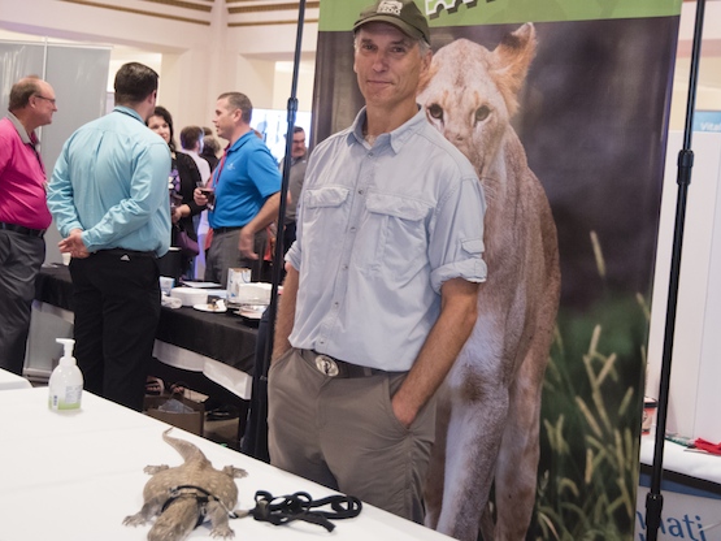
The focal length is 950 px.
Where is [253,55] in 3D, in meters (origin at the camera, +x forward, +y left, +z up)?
(9.64, 1.08, 2.18)

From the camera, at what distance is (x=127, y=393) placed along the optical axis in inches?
154

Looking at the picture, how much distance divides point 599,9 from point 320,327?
3.24 feet

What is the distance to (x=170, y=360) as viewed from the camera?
3.95m

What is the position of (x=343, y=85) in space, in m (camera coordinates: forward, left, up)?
(2.75, 0.05, 0.53)

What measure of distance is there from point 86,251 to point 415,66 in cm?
214

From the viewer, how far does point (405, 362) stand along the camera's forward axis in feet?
6.59

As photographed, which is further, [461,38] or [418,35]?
[461,38]

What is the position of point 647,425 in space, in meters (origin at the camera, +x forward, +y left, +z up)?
(2.86, -0.87, -0.47)

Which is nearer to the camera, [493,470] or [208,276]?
[493,470]

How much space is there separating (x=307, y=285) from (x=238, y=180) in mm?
2873

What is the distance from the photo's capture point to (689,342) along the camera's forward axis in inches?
109

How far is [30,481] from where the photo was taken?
171cm

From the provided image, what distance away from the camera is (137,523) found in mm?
1533

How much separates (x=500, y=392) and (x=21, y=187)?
305 cm

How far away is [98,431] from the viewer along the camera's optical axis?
205 centimetres

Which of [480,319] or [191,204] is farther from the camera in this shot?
[191,204]

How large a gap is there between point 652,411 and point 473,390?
74 centimetres

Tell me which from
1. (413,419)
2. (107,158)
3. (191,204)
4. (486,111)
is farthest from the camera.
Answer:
(191,204)

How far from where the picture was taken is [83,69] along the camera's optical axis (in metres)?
5.85

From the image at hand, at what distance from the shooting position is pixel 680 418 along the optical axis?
2.83m

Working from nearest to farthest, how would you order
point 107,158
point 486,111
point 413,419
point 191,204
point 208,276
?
point 413,419 → point 486,111 → point 107,158 → point 208,276 → point 191,204

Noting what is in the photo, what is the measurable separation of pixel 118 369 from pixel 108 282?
0.36 m
